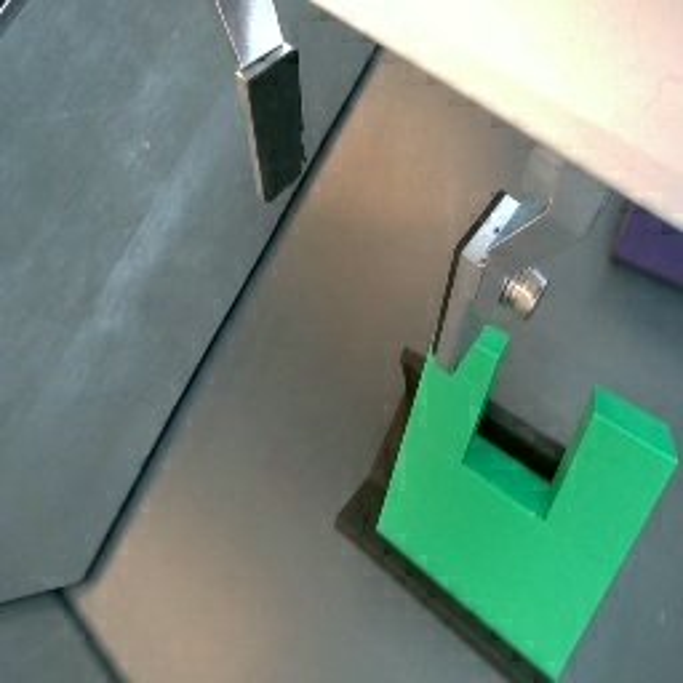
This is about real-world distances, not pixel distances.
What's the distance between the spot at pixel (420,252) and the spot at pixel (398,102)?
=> 11.6 cm
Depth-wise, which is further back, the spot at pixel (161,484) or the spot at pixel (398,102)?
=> the spot at pixel (398,102)
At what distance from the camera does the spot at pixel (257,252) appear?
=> 34.1 cm
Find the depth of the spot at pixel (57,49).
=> 28.6 cm
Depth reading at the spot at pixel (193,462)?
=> 30.9 cm
